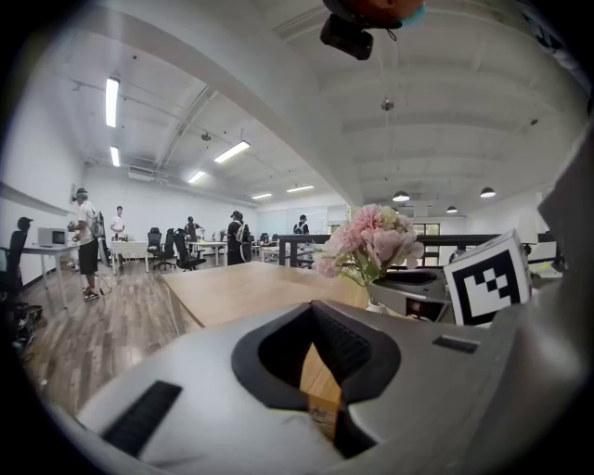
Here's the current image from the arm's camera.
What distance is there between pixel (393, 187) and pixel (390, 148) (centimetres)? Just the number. 242.9
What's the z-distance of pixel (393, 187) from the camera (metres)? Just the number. 4.977
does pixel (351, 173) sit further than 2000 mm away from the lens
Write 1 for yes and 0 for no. 1
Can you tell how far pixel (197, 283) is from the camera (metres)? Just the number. 0.544
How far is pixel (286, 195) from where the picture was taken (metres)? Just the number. 5.227
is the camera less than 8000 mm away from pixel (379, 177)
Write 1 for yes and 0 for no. 1
